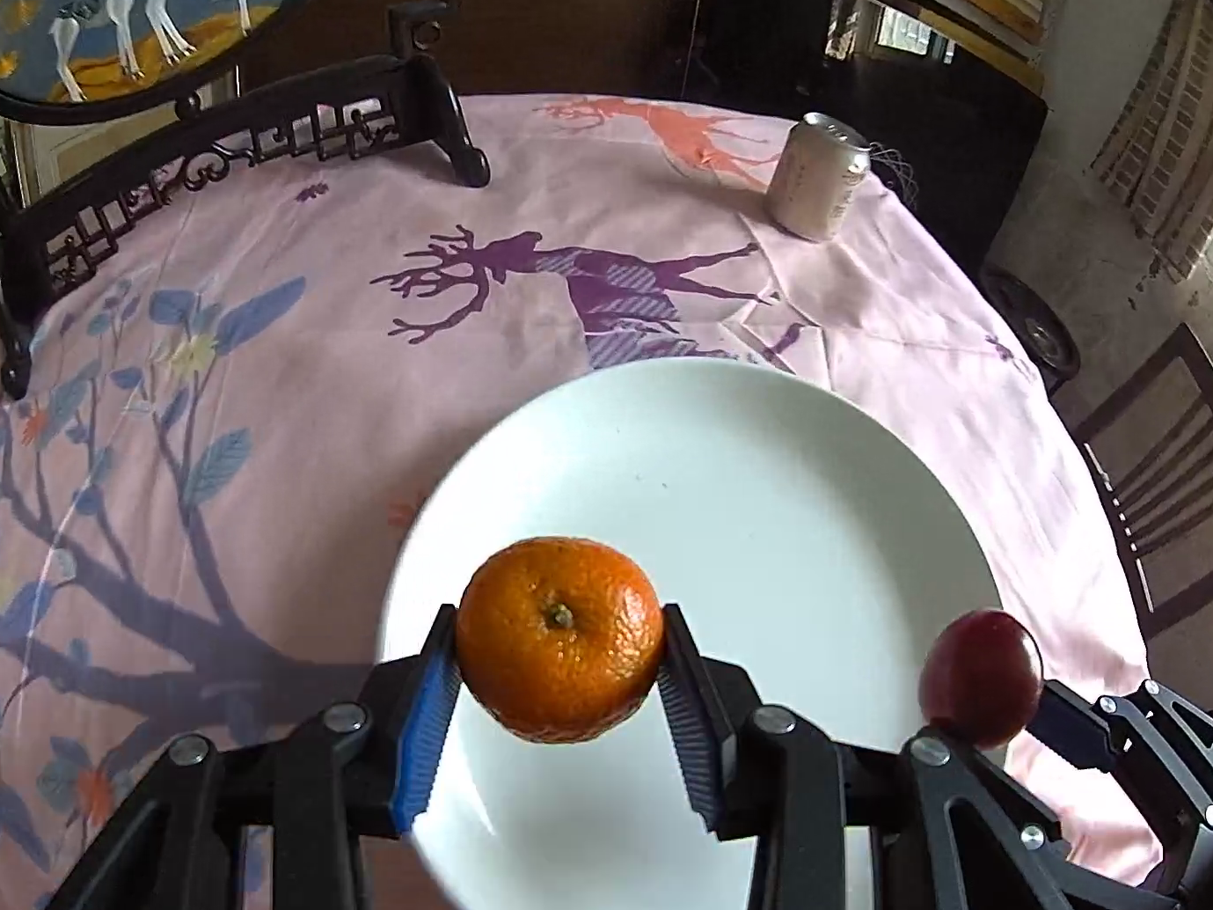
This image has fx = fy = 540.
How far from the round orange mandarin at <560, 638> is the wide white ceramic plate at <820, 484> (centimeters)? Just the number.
17.7
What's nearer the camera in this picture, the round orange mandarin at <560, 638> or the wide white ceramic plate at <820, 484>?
round orange mandarin
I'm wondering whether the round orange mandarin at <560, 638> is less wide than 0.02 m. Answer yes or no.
No
